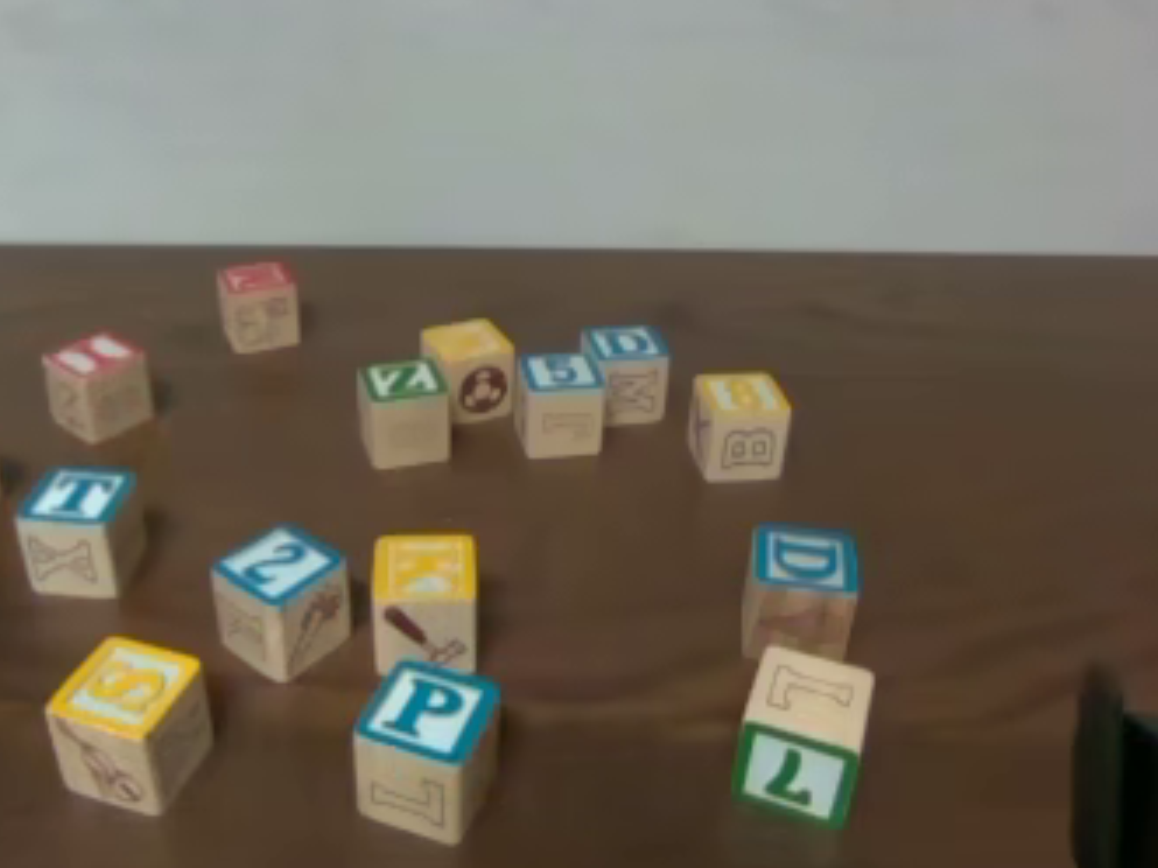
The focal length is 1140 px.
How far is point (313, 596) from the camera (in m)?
0.335
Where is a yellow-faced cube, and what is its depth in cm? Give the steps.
Position in the image: (736, 421)
Edge pixels: (739, 372), (739, 481)
Span in the image = 481 - 372 = 109 px
True span ≈ 4.2 cm
Distance = focal length · true span / span in the image = 1140 · 4.2 / 109 = 43.9 cm
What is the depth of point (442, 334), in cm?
46.8
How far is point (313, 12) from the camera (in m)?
0.564
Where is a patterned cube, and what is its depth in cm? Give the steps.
Position in the image: (278, 582)
Edge pixels: (226, 640), (342, 562)
Span in the image = √((342 - 226)² + (640 - 562)²) = 140 px
True span ≈ 4.3 cm
Distance = focal length · true span / span in the image = 1140 · 4.3 / 140 = 35.0 cm
